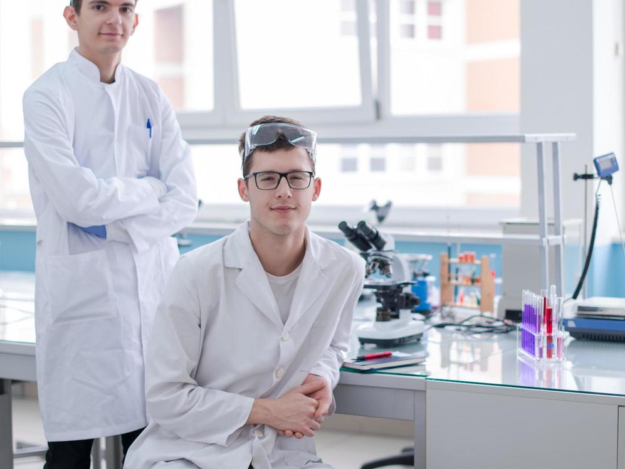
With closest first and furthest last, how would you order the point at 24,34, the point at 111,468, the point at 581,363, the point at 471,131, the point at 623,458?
the point at 623,458 → the point at 581,363 → the point at 111,468 → the point at 471,131 → the point at 24,34

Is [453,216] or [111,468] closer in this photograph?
[111,468]

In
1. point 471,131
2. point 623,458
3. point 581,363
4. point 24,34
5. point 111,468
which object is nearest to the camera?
point 623,458

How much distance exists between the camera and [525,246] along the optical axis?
9.34 feet

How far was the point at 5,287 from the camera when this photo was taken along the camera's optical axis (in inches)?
144

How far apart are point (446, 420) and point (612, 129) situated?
2272 millimetres

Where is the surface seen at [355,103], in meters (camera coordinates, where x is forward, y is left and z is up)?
(4.65, -0.21, 0.63)

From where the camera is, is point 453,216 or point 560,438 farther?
point 453,216

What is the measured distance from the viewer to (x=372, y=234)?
2551 millimetres

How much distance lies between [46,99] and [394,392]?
3.50 ft

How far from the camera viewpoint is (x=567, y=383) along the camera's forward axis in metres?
1.96

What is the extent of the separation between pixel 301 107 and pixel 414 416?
287 centimetres

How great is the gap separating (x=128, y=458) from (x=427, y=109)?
2824mm

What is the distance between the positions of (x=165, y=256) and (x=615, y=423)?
3.81 feet

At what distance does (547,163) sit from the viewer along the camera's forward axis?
13.0 feet

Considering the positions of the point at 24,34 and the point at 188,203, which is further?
the point at 24,34

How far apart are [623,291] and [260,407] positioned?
236 cm

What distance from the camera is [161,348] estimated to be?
1.96m

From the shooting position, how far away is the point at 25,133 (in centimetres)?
231

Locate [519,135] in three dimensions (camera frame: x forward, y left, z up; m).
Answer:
(2.53, -0.55, 0.26)

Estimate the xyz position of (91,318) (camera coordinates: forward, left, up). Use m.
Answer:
(2.27, 0.52, -0.20)

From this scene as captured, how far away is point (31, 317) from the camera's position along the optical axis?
2.94m

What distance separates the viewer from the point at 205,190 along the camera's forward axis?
16.5 feet
